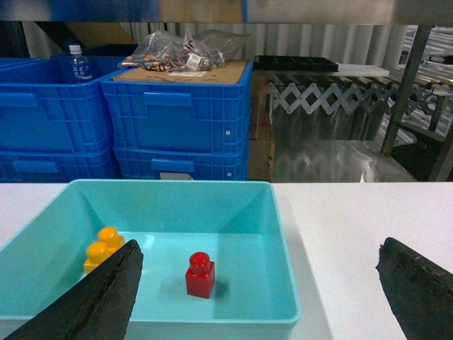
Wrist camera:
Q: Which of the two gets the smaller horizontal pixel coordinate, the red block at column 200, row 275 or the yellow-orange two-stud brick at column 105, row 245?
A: The yellow-orange two-stud brick
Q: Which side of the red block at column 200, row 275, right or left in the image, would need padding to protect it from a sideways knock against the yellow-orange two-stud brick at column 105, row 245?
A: Left
